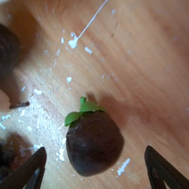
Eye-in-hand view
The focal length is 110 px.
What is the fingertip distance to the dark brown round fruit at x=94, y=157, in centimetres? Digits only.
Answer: 0.8
